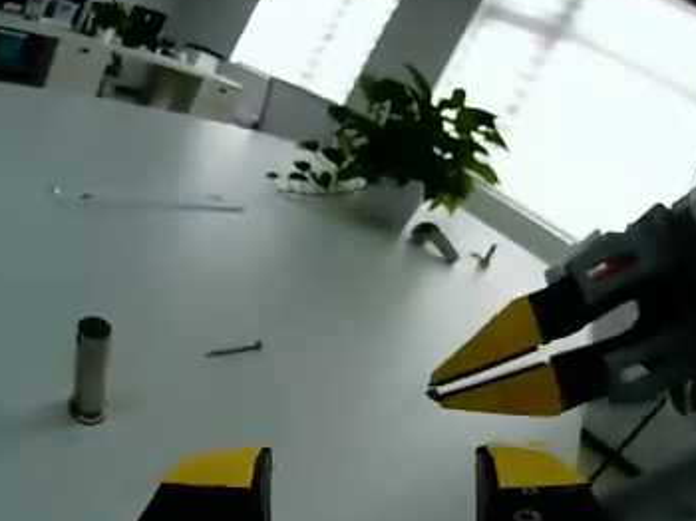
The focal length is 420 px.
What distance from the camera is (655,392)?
13.7 centimetres

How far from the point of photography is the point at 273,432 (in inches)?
10.80

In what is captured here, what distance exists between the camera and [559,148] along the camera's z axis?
7.561 feet

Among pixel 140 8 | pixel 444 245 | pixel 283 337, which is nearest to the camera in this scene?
pixel 283 337

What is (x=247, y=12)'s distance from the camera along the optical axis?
399.5 cm

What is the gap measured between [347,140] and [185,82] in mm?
2900

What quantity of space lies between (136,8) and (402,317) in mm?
3795

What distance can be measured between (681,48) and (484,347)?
291.4cm

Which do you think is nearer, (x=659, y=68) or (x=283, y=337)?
(x=283, y=337)

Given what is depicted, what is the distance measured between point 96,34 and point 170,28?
8.973 feet

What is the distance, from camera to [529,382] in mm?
148

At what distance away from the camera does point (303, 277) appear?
525 mm

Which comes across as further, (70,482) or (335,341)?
(335,341)

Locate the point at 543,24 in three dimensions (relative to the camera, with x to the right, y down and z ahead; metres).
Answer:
(1.294, -1.593, 2.282)

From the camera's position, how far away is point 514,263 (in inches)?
54.98

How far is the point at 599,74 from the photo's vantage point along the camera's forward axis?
2.111 m

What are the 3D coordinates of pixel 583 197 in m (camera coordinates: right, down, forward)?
(1.420, -0.385, 2.243)

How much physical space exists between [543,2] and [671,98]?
108.0cm

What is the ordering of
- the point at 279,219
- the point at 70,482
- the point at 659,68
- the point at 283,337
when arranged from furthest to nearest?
the point at 659,68
the point at 279,219
the point at 283,337
the point at 70,482

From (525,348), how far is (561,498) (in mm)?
84

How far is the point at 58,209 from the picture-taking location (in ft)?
1.237

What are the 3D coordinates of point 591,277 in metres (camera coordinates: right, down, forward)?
(0.100, 0.007, 0.153)

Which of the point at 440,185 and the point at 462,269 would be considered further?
the point at 462,269
